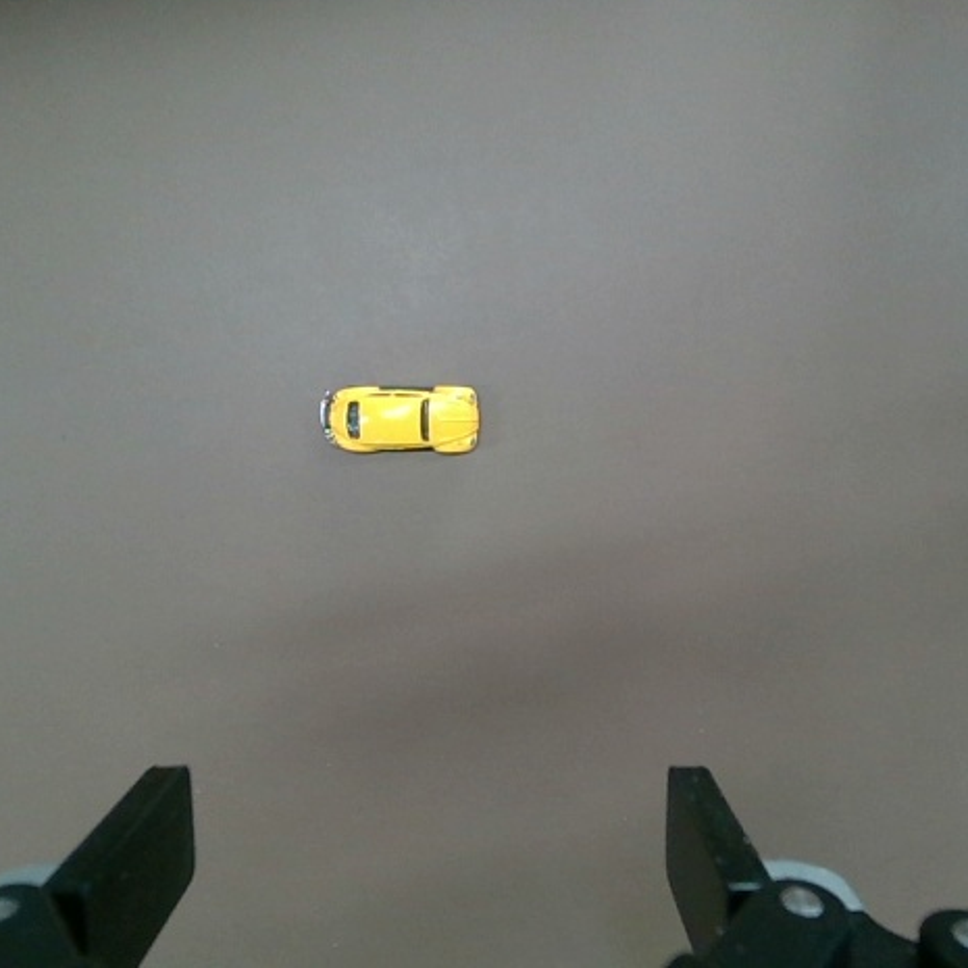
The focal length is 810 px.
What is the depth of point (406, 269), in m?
0.575
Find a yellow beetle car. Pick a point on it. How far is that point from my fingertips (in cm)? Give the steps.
Where the fingertips would meet: pixel (432, 782), depth ≈ 16.4 cm
Yellow beetle car: pixel (363, 417), depth ≈ 56.8 cm
Ahead = object depth - fingertip depth = 56.8 - 16.4 = 40.4 cm
Right of the fingertips ≈ -7.4 cm
Down from the fingertips ≈ -10.4 cm
Distance = sqrt(ahead^2 + right^2 + down^2) = sqrt(40.4^2 + (-7.4)^2 + (-10.4)^2) = 42.4 cm
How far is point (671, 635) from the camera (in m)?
0.617
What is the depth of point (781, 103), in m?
0.569
